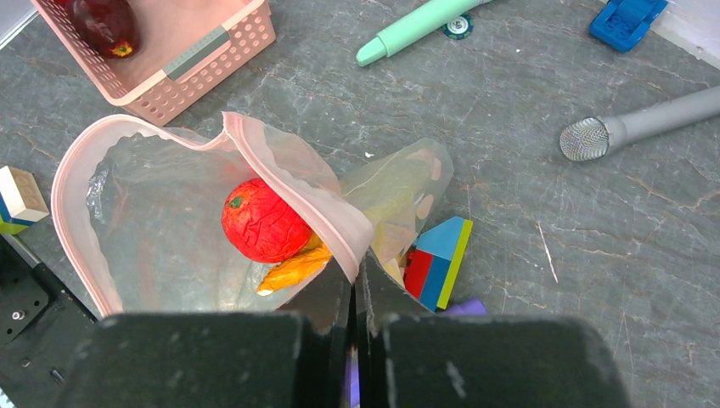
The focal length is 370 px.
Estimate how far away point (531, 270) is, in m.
0.404
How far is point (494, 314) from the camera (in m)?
0.397
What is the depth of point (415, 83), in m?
0.458
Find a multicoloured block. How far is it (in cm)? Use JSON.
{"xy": [23, 208], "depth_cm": 42.0}
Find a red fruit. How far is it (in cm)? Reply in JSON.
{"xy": [268, 233], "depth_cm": 27.1}
